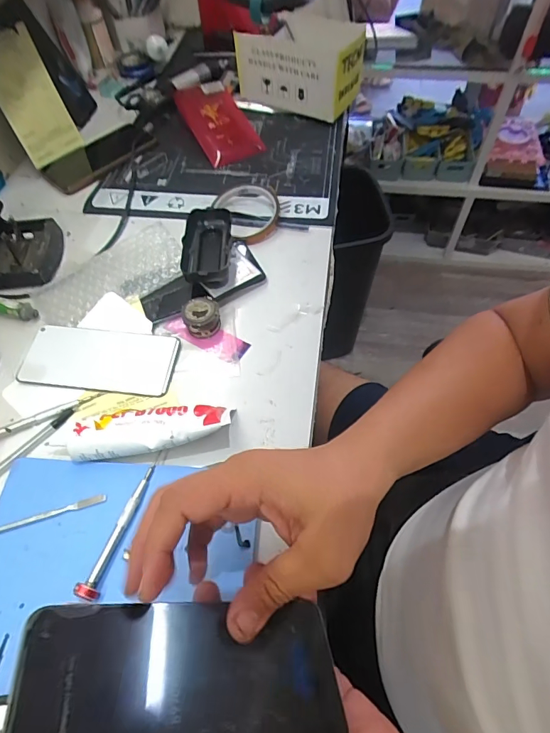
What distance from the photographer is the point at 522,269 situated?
1501 millimetres

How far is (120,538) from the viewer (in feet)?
1.110

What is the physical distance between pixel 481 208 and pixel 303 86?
1.081 metres

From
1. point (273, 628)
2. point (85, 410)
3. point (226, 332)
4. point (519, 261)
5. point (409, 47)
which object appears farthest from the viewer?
point (519, 261)

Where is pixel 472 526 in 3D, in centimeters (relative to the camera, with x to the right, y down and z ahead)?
(14.7, 11.9, 32.0)

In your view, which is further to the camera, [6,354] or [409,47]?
[409,47]

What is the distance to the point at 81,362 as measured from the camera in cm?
44.3

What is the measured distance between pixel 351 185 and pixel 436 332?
54.4 cm

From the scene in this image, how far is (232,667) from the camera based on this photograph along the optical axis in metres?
0.221

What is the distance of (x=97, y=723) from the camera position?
18.2 cm

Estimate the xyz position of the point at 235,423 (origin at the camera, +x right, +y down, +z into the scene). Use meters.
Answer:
(-0.037, 0.053, 0.401)

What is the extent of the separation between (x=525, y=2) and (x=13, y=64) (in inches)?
57.51

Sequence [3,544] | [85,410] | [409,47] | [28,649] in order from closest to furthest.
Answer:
1. [28,649]
2. [3,544]
3. [85,410]
4. [409,47]

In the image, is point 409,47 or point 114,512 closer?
point 114,512

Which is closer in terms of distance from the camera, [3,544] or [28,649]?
[28,649]

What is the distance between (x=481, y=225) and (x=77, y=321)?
1.440m

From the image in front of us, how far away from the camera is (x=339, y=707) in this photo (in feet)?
0.747

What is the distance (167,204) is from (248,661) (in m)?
0.531

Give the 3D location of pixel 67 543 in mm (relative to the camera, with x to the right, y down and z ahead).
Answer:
(-166, 142, 343)

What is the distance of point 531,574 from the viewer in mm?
264

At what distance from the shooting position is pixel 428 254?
1.546 metres

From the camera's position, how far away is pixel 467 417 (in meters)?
0.357

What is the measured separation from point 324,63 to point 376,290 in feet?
2.927
